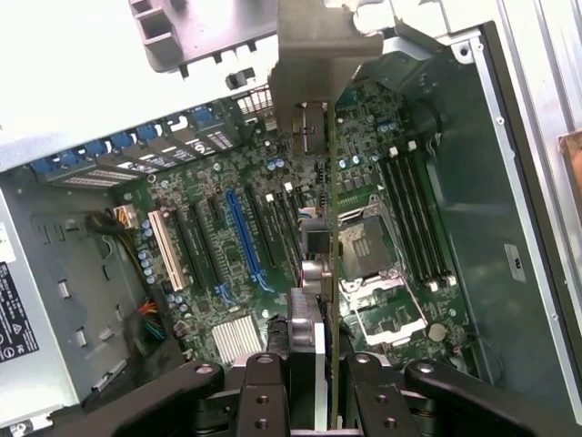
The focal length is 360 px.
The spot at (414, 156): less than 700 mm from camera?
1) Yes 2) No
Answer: 1)
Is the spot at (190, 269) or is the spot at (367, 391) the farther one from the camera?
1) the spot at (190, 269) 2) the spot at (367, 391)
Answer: 1)
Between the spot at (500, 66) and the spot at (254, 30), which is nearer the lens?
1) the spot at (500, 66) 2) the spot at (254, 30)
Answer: 1)
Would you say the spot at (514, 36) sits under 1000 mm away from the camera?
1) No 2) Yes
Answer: 2)
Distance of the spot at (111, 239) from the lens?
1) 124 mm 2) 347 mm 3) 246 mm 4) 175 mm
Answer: 2)
